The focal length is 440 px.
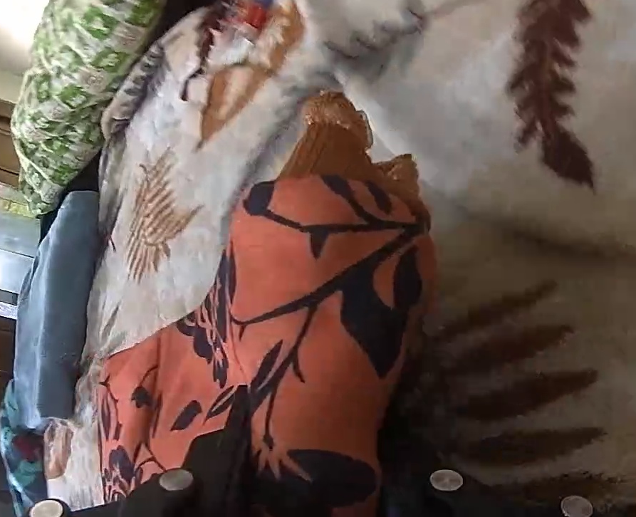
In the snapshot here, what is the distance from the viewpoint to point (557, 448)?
0.361 feet

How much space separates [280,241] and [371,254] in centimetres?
2.2

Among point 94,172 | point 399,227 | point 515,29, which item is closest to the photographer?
point 399,227

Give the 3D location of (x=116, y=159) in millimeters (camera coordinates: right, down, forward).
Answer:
(-281, -142, 561)

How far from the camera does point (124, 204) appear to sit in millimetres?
501

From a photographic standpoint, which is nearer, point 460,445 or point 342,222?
point 342,222

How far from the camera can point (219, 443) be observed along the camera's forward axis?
0.09 m

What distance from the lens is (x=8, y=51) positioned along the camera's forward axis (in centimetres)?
88.6

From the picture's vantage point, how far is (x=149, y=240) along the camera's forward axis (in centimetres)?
41.7

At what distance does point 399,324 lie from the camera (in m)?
0.10

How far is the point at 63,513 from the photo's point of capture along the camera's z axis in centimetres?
6.3

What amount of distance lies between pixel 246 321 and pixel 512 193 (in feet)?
0.36

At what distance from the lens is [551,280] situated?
13.2 cm

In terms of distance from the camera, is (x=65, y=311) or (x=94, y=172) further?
(x=94, y=172)

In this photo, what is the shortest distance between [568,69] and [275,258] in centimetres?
14.3

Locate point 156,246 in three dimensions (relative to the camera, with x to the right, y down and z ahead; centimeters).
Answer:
(-15.4, -1.3, 40.1)

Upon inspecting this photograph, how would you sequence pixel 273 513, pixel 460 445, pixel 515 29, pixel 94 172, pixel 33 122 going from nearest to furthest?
pixel 273 513, pixel 460 445, pixel 515 29, pixel 33 122, pixel 94 172

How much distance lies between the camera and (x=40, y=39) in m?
0.47

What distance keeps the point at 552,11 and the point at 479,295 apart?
0.14 metres

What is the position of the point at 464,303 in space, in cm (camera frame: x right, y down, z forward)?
(5.4, 1.6, 15.5)

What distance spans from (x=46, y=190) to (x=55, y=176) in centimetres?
3.2

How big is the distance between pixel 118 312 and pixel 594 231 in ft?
1.43
